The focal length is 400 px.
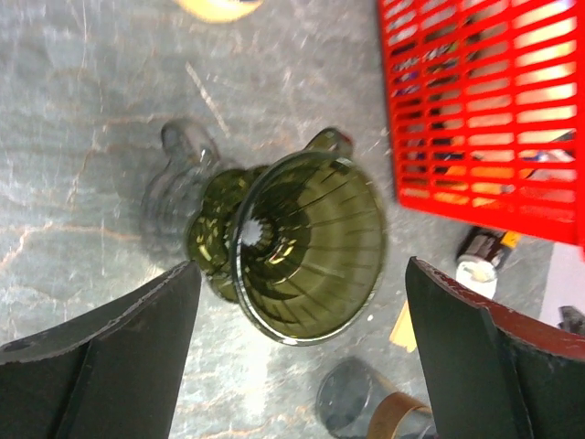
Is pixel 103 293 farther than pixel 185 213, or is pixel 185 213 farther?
pixel 103 293

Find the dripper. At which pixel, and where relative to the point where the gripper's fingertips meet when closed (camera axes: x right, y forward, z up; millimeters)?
[307, 229], offset (6, 121, 12)

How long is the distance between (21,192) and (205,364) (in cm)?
20.6

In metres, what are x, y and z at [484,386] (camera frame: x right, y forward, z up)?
(0.042, 0.084, -0.036)

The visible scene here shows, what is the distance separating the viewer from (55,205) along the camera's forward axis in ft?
0.960

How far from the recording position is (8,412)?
0.182 feet

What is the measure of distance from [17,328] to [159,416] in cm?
23.9

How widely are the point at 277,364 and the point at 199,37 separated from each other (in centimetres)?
32.1

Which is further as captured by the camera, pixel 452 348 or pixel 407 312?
pixel 407 312

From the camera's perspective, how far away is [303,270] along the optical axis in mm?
266

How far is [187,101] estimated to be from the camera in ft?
1.116

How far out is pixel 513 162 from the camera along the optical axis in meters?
0.333

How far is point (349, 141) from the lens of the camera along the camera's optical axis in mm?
235

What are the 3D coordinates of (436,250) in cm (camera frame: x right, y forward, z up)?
(20.1, 54.3, -4.3)

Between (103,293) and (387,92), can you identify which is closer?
(103,293)

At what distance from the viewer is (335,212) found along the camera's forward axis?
0.831 ft

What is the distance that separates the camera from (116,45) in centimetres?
30.6

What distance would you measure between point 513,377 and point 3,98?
1.079 feet
